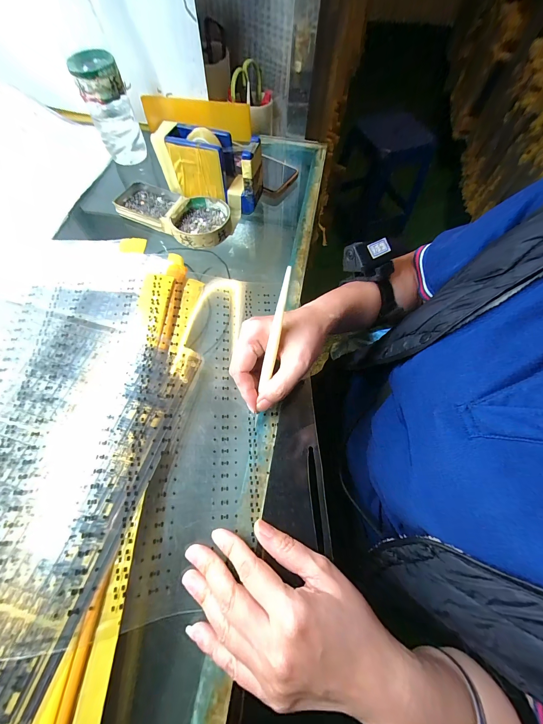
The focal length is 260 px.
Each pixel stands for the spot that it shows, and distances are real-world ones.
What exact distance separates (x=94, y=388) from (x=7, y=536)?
0.12 m

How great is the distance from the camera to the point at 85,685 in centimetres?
16.8

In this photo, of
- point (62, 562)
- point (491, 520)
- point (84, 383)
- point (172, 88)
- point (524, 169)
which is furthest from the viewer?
point (524, 169)

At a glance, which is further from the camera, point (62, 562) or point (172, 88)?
point (172, 88)

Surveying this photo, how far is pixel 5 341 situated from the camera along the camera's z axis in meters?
0.26

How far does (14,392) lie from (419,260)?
45.2cm

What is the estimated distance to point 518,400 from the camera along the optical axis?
6.85 inches

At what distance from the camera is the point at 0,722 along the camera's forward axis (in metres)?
0.15

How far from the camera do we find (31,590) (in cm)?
17.9

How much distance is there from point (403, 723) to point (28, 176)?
87.4cm

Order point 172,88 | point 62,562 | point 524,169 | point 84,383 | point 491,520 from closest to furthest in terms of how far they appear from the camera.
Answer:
point 491,520
point 62,562
point 84,383
point 172,88
point 524,169

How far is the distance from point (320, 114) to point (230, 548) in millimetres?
730

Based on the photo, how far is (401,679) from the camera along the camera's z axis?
0.556ft

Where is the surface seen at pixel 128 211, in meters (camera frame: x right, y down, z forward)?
(-0.203, -0.213, 0.372)

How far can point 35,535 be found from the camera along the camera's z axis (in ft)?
0.63

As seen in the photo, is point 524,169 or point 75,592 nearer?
point 75,592

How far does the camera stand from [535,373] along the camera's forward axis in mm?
171

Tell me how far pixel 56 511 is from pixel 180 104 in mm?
631

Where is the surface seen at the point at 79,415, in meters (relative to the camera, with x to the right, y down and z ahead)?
(-0.167, 0.046, 0.228)

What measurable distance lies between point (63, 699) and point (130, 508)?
0.343ft

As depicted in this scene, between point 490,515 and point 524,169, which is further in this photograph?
point 524,169

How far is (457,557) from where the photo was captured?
179mm

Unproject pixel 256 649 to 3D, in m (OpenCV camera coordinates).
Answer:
(-0.009, 0.185, 0.169)
